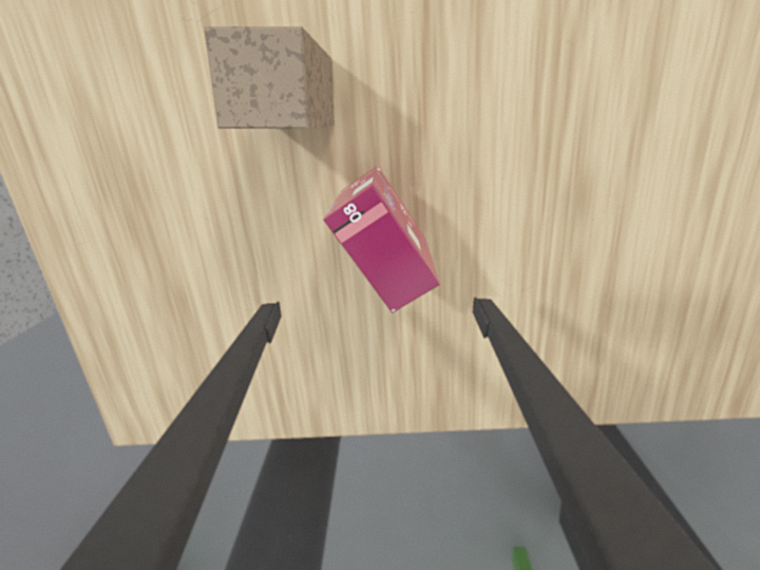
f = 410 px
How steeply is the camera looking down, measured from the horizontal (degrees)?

68 degrees

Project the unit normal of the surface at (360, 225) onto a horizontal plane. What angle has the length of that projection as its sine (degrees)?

0 degrees

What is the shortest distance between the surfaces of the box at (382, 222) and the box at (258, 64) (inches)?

1.2 inches

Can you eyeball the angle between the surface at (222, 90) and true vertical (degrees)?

90 degrees

